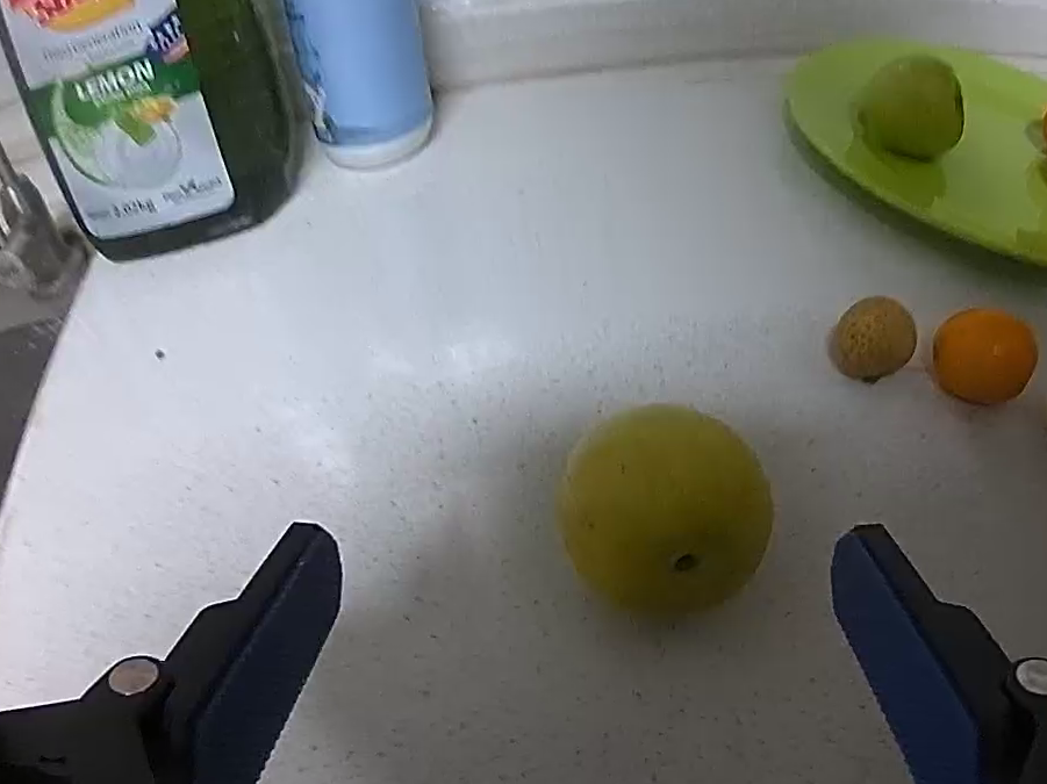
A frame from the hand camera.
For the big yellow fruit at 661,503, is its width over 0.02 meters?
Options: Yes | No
Yes

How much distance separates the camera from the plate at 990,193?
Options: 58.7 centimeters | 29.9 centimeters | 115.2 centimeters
29.9 centimeters

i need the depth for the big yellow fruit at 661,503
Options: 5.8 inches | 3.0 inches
5.8 inches

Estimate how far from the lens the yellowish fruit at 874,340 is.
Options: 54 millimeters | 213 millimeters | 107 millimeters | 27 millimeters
213 millimeters

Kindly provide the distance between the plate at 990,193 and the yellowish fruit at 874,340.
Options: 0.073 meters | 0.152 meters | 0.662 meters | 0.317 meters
0.152 meters

